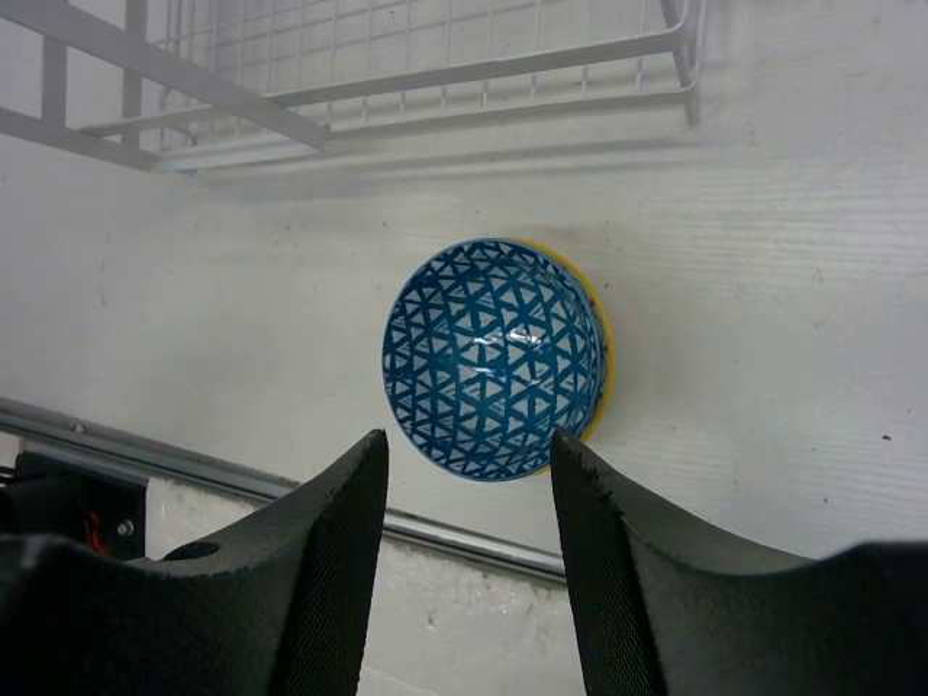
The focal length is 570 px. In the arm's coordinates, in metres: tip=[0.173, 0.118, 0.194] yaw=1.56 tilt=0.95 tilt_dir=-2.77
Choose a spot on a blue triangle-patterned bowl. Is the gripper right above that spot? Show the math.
Blue triangle-patterned bowl: pixel (498, 344)
Where the gripper would land: (593, 392)
Offset right in the image: about -0.066 m
Offset up in the image: about 0.021 m
Image right, in the arm's axes = (cos(yaw), sin(yaw)) = (cos(1.56), sin(1.56)) = (0.011, 1.000)
Image up, in the arm's axes = (-sin(yaw), cos(yaw)) = (-1.000, 0.011)
Move = offset right * image right + offset up * image up = -0.066 * (0.011, 1.000) + 0.021 * (-1.000, 0.011) = (-0.022, -0.066) m
New position = tip + move = (0.173, 0.118) + (-0.022, -0.066) = (0.151, 0.052) m
Distance to move = sqrt((-0.022)^2 + (-0.066)^2) = 0.070 m
Lined up (within 0.02 m)? 0.070 >= 0.02, so no
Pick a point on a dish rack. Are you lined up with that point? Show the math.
Dish rack: pixel (253, 64)
Where the gripper would land: (593, 392)
Offset right in the image: about -0.281 m
Offset up in the image: about 0.234 m
Image right, in the arm's axes = (cos(yaw), sin(yaw)) = (cos(1.56), sin(1.56)) = (0.011, 1.000)
Image up, in the arm's axes = (-sin(yaw), cos(yaw)) = (-1.000, 0.011)
Move = offset right * image right + offset up * image up = -0.281 * (0.011, 1.000) + 0.234 * (-1.000, 0.011) = (-0.237, -0.278) m
New position = tip + move = (0.173, 0.118) + (-0.237, -0.278) = (-0.064, -0.160) m
Distance to move = sqrt((-0.237)^2 + (-0.278)^2) = 0.365 m
Lined up (within 0.02 m)? 0.365 >= 0.02, so no
